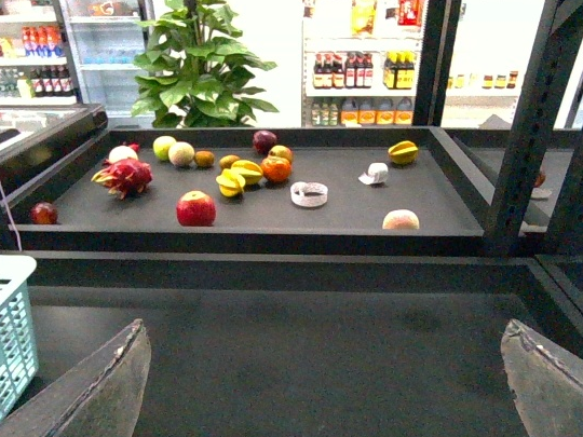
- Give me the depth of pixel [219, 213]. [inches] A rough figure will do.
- It's about 43 in away.
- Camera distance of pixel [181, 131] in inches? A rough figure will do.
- 60 in from the camera.
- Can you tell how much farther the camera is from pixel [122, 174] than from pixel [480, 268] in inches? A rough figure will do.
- Around 14 in, I think.
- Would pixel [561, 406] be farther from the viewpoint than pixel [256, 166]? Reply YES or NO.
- NO
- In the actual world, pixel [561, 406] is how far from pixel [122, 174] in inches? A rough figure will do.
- It comes to 47 in.
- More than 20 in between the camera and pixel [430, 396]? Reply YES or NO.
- YES
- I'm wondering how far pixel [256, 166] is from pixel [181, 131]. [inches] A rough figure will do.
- Somewhere around 17 in.
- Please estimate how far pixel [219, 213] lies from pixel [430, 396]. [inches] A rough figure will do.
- About 27 in, straight-line.
